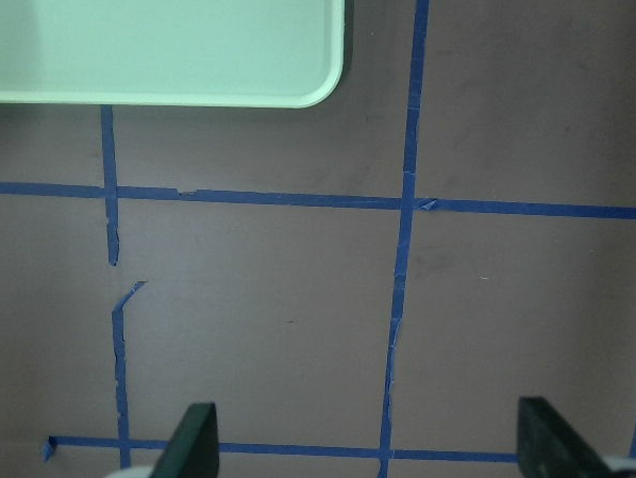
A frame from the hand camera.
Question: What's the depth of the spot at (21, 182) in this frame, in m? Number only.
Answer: 0.410

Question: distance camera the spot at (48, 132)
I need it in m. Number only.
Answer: 0.398

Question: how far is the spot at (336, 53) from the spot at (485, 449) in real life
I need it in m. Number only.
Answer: 0.385

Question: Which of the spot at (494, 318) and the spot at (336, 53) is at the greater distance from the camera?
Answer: spot at (494, 318)

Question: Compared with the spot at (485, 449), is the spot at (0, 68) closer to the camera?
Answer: Yes.

